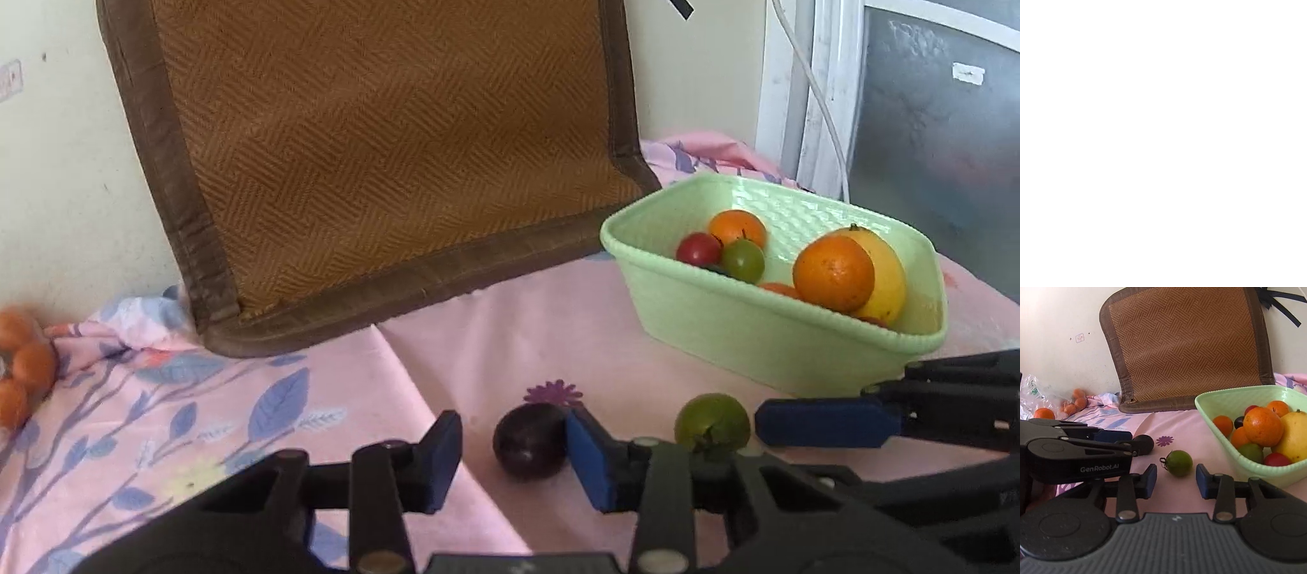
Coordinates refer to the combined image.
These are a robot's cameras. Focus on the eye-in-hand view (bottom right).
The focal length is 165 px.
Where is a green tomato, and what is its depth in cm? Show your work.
Location: (1180, 466)
Edges: (1170, 451), (1186, 476)
Size in pixels = √((1186 − 1170)² + (476 − 451)²) = 30 px
True size ≈ 3.0 cm
Depth = focal length × true size ÷ size in pixels = 165 × 3.0 ÷ 30 = 16.5 cm
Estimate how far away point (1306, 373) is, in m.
0.33
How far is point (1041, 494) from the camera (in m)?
0.10
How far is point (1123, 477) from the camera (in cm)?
9.1
